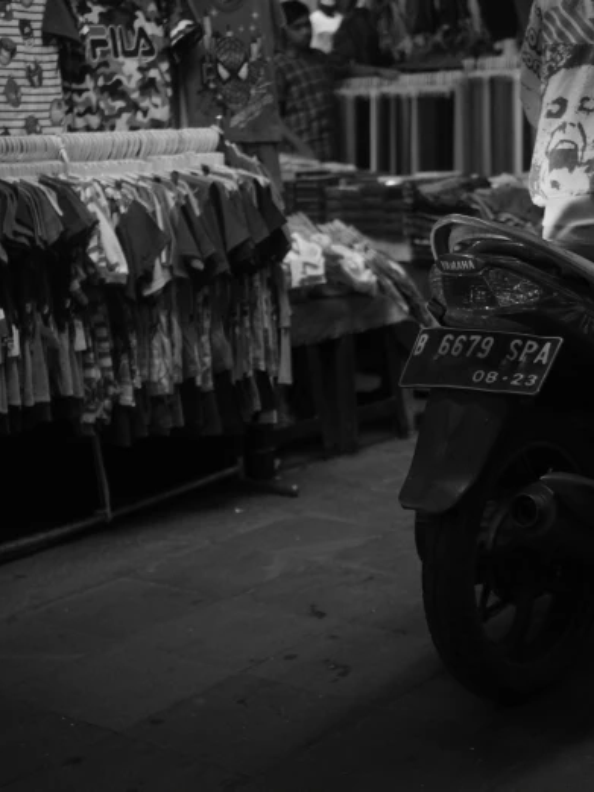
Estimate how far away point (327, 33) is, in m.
8.406
